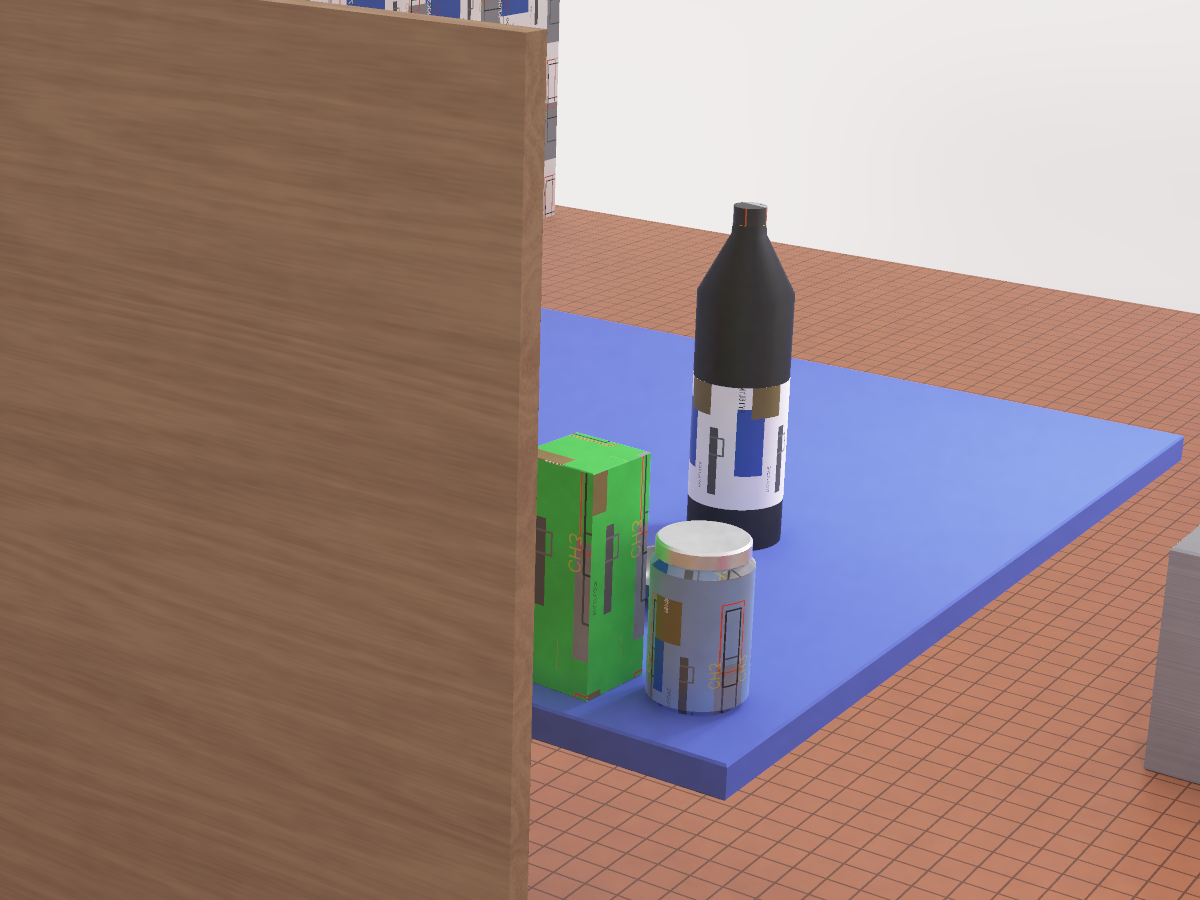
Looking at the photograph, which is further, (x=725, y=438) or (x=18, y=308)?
(x=725, y=438)

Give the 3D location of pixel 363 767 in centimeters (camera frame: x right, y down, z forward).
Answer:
(-14.9, 20.0, 138.0)

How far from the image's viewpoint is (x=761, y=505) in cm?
198.2

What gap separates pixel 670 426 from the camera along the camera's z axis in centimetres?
233.9

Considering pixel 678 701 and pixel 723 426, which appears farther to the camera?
pixel 723 426

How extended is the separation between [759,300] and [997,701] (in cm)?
192.4

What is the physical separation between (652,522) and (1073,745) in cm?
168.9

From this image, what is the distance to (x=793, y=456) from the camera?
225.6cm

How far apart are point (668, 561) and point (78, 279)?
484mm

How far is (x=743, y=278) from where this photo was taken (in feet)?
6.303

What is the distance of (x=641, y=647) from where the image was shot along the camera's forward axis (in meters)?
1.717

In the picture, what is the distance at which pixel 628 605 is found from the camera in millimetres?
1690

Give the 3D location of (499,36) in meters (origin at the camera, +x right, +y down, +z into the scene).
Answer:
(-0.054, -0.224, 1.182)

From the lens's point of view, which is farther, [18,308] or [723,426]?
[723,426]

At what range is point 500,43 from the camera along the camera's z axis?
1183 millimetres

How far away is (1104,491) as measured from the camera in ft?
7.155

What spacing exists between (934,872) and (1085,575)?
50.05 inches
